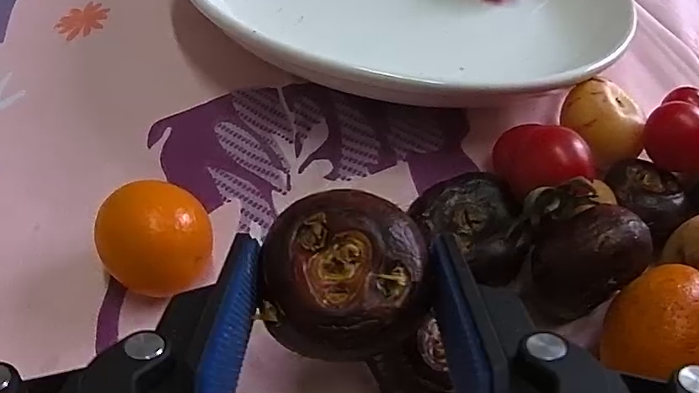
Question: If this photo were printed mirror-reversed across a two-page spread, which page would the small orange fruit near (x=151, y=234) be on, right or left?
Answer: Right.

Question: After img = np.fliplr(img), which side of the small orange fruit near (x=151, y=234) is the dark brown mangosteen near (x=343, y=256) on, left or right?
Answer: Left.

